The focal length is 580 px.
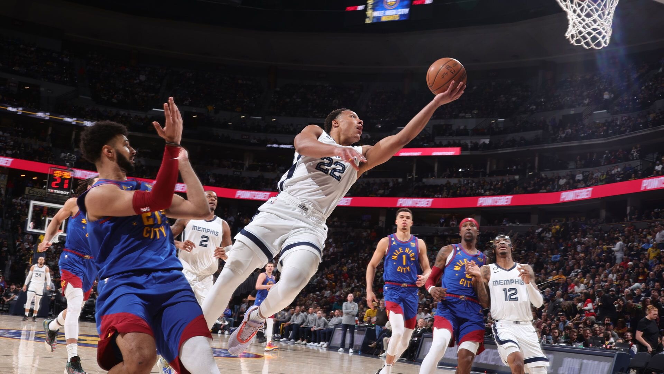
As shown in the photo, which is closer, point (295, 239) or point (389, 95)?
point (295, 239)

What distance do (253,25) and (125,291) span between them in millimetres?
35389

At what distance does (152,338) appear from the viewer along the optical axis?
10.9 ft

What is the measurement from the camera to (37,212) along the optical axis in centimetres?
2200

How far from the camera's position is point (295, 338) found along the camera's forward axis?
20.7 meters

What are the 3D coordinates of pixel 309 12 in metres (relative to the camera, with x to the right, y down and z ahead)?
(-1.40, -10.88, 36.28)

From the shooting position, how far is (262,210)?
5352 millimetres

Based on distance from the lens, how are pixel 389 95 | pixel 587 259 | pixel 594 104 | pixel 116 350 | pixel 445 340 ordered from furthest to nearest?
pixel 389 95, pixel 594 104, pixel 587 259, pixel 445 340, pixel 116 350

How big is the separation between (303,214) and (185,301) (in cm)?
193

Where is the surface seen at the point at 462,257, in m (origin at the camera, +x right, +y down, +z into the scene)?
(1.73, 0.92, 7.64)

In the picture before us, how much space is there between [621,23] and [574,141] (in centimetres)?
646

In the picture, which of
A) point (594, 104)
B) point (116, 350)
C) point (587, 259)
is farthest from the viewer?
point (594, 104)

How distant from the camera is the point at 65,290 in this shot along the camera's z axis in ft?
24.6

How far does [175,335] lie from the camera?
10.9 ft

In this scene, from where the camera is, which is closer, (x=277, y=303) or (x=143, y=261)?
(x=143, y=261)

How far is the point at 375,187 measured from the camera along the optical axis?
1444 inches

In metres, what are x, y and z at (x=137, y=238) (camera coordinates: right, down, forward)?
(-1.19, 0.32, 3.55)

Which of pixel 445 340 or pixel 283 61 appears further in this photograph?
pixel 283 61

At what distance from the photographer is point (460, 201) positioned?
32.7 m

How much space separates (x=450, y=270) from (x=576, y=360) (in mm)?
4622

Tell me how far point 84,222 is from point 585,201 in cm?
2873

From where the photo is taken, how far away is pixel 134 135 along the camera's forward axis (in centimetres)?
3741

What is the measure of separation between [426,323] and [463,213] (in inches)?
808
